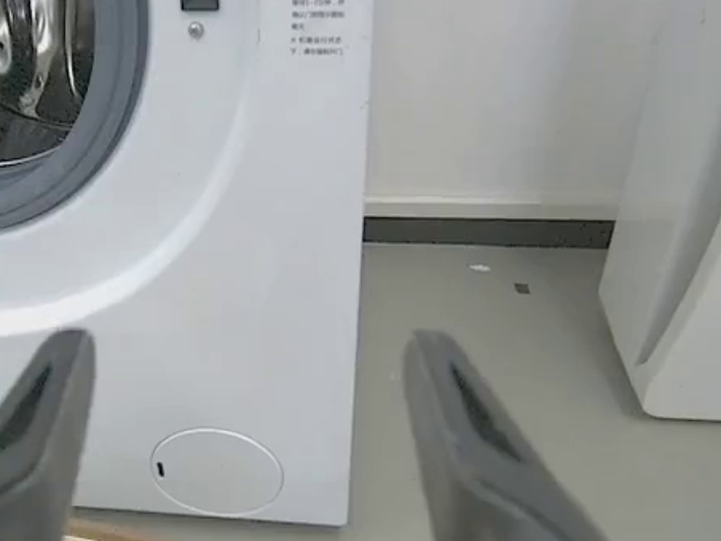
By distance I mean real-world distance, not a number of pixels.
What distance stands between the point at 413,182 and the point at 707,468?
1.552ft

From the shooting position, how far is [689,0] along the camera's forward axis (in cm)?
74.0

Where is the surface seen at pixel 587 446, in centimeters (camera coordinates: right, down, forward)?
(22.4, 17.7, 82.7)

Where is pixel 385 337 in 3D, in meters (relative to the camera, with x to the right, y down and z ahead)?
(0.027, 0.080, 0.957)

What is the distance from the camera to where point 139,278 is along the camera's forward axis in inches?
21.25

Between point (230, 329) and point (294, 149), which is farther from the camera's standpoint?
point (230, 329)

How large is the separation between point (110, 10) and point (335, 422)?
338 mm

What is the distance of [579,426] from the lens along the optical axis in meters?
0.85

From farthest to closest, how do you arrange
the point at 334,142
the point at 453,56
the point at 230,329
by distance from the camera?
the point at 453,56, the point at 230,329, the point at 334,142

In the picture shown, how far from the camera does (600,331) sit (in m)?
0.98

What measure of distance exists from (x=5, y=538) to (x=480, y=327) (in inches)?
36.06

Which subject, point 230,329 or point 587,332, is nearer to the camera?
point 230,329

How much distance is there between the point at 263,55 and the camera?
447 mm

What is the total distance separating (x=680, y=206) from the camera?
0.76 m

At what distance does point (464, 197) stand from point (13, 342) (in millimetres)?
654

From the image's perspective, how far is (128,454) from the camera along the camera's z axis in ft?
2.09

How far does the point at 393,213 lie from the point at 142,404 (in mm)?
544

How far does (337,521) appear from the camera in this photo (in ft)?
2.24

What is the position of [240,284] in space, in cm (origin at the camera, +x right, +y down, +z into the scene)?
(-8.4, 0.9, 53.8)

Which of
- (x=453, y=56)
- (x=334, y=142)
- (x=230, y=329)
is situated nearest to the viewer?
(x=334, y=142)

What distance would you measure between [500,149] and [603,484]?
43.4 cm

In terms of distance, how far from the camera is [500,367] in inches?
36.19
